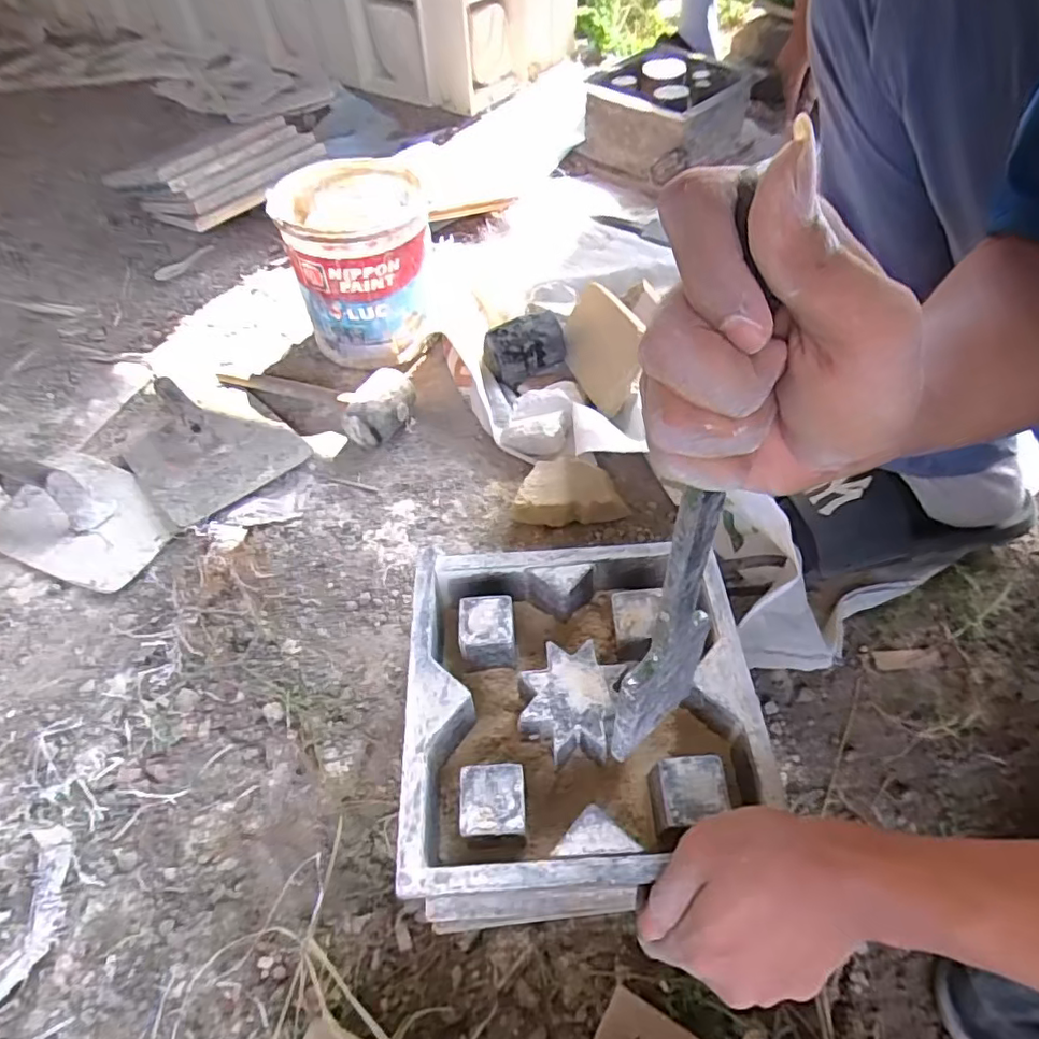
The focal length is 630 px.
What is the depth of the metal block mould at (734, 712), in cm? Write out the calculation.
Endpoints: (401, 763), (777, 763)
True size ≈ 26.1 cm
Apparent size = 777 − 401 = 376 px
Depth = focal length × true size / apparent size = 630 × 26.1 / 376 = 43.7 cm
